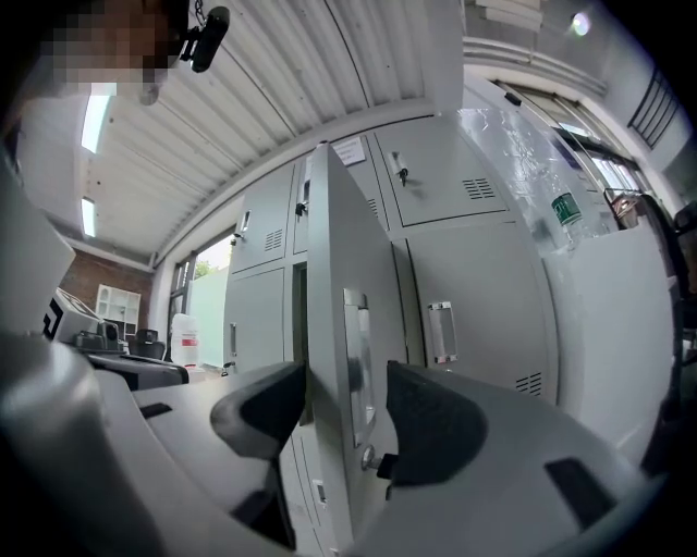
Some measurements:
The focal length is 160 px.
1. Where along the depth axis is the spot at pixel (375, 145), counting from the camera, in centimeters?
43.8
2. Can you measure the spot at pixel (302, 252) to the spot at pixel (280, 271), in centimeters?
8.2
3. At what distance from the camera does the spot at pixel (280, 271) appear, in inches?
17.2
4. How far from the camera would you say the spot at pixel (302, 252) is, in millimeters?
425
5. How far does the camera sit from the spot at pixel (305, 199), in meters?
0.474
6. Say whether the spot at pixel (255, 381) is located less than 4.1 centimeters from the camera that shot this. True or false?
false
